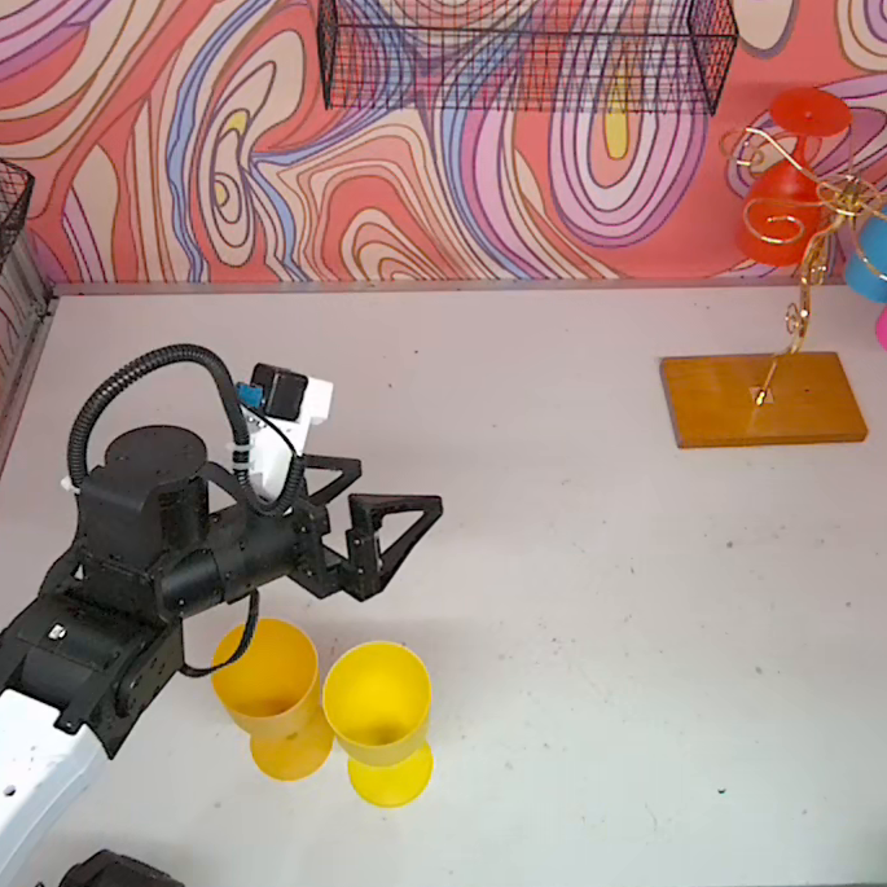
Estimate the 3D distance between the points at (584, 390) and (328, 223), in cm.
38.6
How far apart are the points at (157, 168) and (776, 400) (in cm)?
78.3
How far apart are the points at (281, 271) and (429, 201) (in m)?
0.23
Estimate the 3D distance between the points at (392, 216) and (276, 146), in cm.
17.0
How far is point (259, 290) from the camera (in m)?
1.27
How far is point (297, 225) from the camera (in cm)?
121.1
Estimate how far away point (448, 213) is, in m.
1.20
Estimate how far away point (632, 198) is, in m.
1.19
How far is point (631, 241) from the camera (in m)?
1.24
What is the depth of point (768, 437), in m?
1.08
